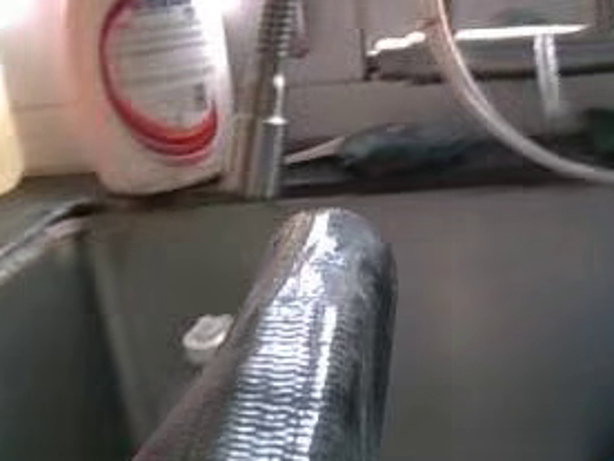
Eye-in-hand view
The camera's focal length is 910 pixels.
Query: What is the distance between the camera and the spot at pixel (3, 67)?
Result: About 58.9 centimetres.
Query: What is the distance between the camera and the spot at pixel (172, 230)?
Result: About 53.9 centimetres.
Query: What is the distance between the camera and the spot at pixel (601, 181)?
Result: About 47.1 centimetres.
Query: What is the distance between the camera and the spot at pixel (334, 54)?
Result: About 54.6 centimetres.
